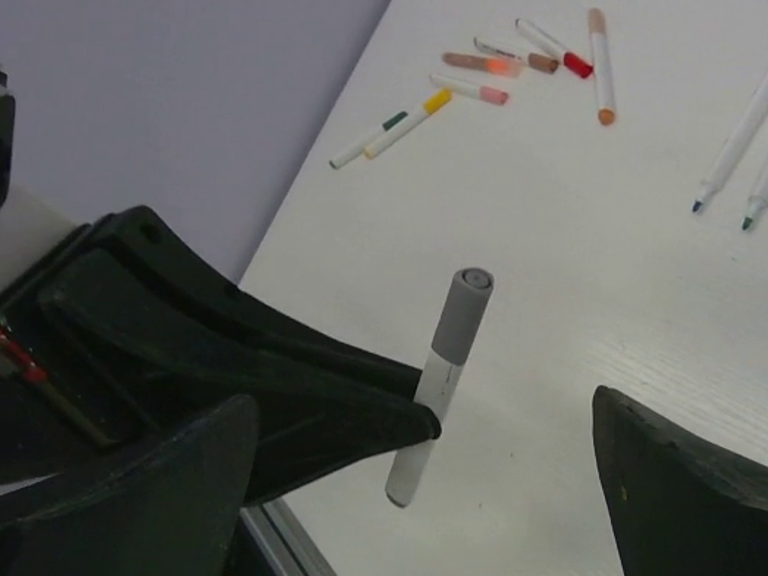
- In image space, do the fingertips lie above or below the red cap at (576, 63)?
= below
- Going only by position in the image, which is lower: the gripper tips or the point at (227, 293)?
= the gripper tips
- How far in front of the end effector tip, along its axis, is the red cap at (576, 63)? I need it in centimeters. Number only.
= 41.3
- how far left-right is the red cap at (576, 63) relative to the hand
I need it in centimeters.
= right: 12.2
